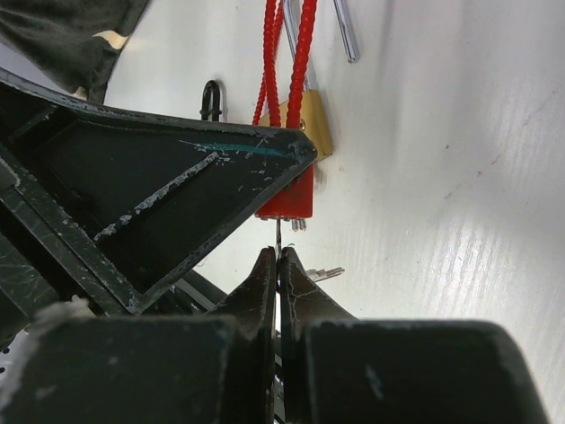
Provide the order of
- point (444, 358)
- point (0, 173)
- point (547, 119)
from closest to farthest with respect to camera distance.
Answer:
point (444, 358) → point (0, 173) → point (547, 119)

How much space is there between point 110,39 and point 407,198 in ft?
1.51

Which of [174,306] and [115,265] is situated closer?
[115,265]

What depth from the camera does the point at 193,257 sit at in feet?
0.35

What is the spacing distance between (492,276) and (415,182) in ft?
0.20

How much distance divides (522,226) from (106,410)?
179 mm

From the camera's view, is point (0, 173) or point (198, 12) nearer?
point (0, 173)

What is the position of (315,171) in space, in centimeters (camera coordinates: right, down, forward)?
(2.4, -2.9, 24.9)

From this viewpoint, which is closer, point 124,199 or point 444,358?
point 444,358

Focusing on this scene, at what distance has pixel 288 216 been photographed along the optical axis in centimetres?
13.9

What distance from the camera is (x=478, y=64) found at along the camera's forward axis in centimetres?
16.2

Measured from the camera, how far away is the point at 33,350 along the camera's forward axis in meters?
0.03

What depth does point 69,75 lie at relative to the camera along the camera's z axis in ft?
1.73

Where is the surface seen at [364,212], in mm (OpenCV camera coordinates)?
(52, 0, 223)

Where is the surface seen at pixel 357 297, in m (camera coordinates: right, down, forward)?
(0.050, 0.058, 0.237)

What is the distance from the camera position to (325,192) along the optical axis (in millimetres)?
245

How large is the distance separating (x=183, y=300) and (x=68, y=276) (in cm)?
35.6

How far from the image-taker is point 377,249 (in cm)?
21.9

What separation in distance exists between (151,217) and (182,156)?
0.02m

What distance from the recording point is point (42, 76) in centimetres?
60.2

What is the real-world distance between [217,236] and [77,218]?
1.57 inches

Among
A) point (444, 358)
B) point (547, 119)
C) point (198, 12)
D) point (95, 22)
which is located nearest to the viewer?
point (444, 358)

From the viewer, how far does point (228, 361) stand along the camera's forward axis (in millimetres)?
33
